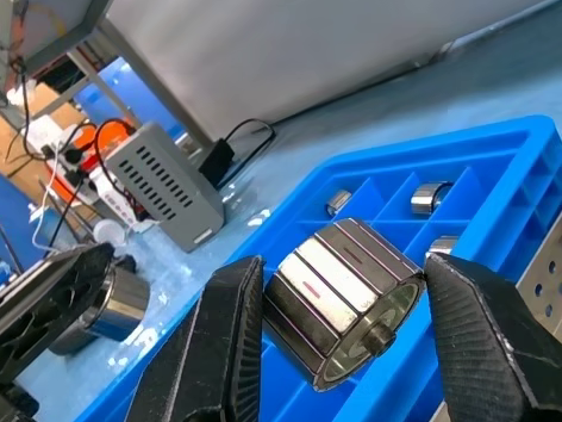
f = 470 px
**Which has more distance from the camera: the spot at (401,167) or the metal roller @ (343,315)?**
The spot at (401,167) is the more distant one.

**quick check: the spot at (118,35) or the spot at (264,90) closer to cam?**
That's the spot at (264,90).

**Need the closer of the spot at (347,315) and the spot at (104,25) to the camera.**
The spot at (347,315) is in front.

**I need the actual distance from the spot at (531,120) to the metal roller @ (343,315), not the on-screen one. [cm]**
I get 22.7 centimeters.

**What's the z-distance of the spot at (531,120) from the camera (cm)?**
Around 26.8 centimeters.

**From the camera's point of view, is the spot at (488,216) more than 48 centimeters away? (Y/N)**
N.

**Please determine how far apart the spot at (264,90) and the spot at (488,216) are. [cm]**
Approximately 77.3 centimeters.

